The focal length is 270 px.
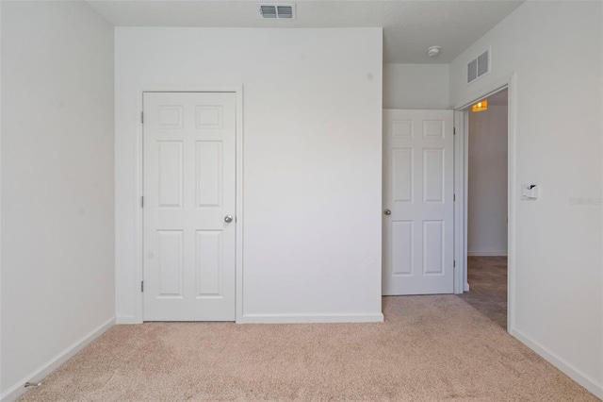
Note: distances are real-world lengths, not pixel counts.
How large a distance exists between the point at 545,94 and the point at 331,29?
68.2 inches

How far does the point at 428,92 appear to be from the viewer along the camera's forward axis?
3178mm

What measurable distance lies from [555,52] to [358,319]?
8.15 ft

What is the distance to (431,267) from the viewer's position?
3.11 metres

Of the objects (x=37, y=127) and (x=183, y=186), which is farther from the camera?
(x=183, y=186)

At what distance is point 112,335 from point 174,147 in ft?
5.44

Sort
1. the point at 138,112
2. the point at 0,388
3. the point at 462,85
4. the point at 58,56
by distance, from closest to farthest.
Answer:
the point at 0,388 < the point at 58,56 < the point at 138,112 < the point at 462,85

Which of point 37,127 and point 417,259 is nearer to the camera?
point 37,127

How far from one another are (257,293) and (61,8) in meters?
2.59

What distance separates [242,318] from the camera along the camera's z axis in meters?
2.42

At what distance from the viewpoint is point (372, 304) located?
246cm

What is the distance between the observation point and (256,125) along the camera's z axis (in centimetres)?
242

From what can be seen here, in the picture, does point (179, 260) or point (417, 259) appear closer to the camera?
point (179, 260)

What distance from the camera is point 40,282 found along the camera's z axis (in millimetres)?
1725

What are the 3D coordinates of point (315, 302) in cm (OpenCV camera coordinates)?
(12, 93, 246)

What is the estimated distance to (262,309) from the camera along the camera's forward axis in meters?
2.45

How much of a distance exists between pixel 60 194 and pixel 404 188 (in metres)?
3.09

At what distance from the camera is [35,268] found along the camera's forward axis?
66.4 inches

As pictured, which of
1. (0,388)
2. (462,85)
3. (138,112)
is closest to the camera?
(0,388)

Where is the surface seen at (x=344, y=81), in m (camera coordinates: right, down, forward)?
(0.39, -1.07, 2.42)

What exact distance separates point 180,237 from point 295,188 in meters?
1.14

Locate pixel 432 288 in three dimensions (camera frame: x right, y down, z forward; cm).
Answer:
(152, 101, 311)

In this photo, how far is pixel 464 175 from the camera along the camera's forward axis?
10.4 feet
